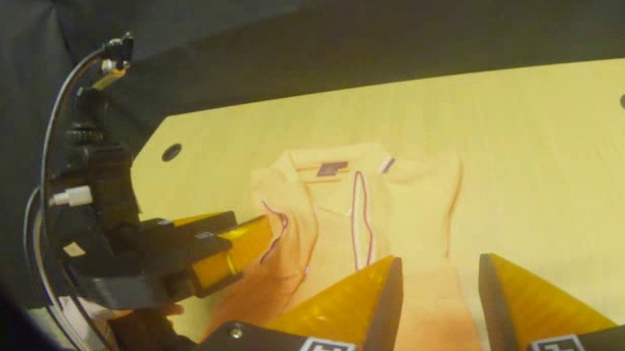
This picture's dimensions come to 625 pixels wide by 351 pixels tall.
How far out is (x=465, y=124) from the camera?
0.402 m

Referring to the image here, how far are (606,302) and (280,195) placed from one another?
0.381 m

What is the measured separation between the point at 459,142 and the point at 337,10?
1.034 ft

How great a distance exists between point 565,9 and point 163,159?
2.659 feet

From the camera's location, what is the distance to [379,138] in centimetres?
45.3

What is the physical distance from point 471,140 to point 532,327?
34.7 cm

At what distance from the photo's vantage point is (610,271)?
7.35 inches

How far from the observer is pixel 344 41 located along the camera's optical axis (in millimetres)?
516

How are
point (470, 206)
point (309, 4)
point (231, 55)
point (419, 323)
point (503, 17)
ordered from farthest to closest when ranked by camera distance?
point (231, 55) → point (309, 4) → point (503, 17) → point (470, 206) → point (419, 323)

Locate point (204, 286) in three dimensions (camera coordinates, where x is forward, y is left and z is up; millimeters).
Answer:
(238, 93, -99)

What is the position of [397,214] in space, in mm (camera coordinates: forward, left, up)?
(337, -88, -48)

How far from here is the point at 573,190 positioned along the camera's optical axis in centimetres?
26.0

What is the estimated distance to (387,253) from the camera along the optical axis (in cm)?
30.6

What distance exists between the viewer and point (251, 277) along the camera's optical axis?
34.7cm

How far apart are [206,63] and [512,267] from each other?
0.690 meters

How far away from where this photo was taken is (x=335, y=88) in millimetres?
599

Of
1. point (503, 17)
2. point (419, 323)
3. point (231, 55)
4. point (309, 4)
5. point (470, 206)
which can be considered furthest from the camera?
point (231, 55)

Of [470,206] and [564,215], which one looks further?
[470,206]

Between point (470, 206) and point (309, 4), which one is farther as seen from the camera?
point (309, 4)

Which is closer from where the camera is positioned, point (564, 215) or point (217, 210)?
point (564, 215)

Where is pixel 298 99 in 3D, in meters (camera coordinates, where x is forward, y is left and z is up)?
(0.619, 0.031, 0.161)

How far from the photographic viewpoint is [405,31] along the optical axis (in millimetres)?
465

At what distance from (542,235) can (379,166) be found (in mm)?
216
